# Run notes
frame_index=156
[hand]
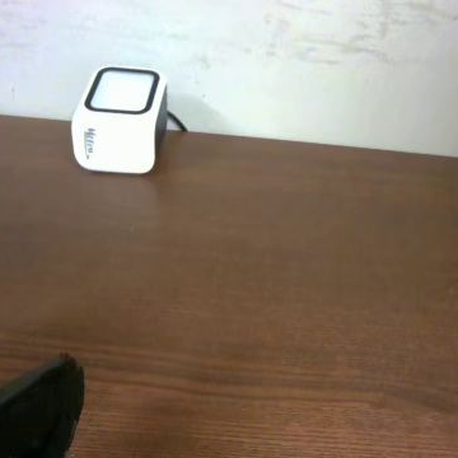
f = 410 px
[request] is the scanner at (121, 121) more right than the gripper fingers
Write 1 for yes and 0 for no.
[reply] 0
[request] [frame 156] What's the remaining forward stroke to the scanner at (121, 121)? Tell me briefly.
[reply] The scanner at (121, 121) is 38.7 cm ahead.
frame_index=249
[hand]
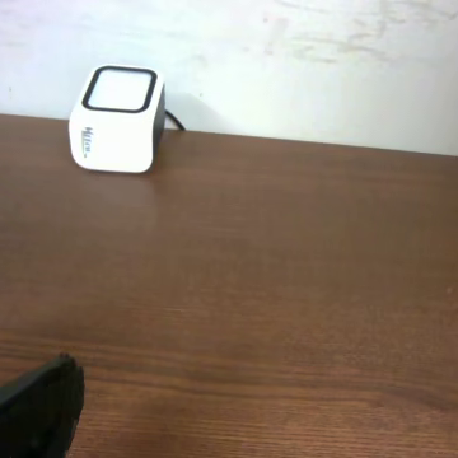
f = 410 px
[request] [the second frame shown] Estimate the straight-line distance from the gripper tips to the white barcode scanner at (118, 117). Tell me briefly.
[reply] Around 42.7 cm, I'd say.
